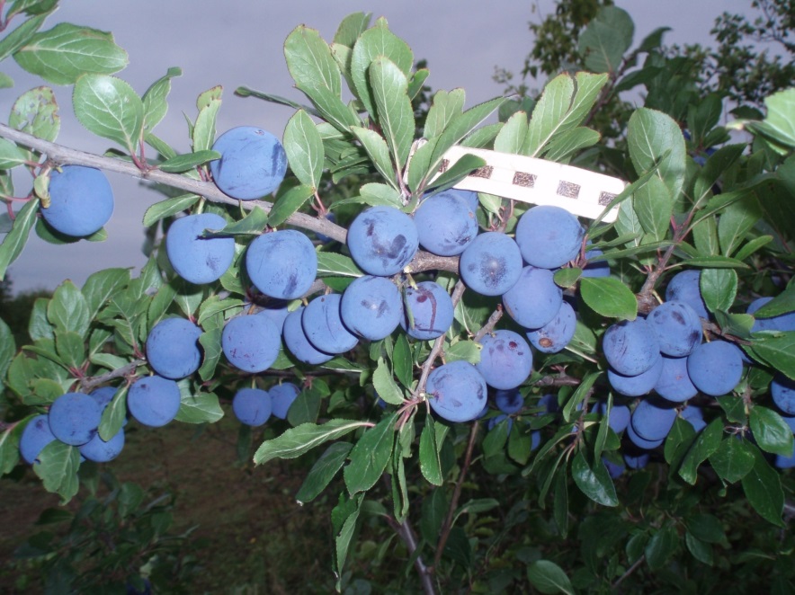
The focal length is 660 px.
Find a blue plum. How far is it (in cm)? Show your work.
Pixel: (248, 163)
Edge pixels: (210, 172), (286, 154)
Span in pixels = sqrt((286 - 210)**2 + (172 - 154)**2) = 78 px
Actual span ~ 2.4 cm
Distance from the camera = focal length * actual span / span in pixels = 660 * 2.4 / 78 = 20.3 cm
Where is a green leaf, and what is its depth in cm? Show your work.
Pixel: (304, 439)
Edge pixels: (254, 456), (366, 421)
Span in pixels = sqrt((366 - 254)**2 + (456 - 421)**2) = 117 px
Actual span ~ 4.2 cm
Distance from the camera = focal length * actual span / span in pixels = 660 * 4.2 / 117 = 23.7 cm
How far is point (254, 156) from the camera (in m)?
0.202
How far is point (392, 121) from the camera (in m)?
0.207
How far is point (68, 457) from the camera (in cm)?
30.0
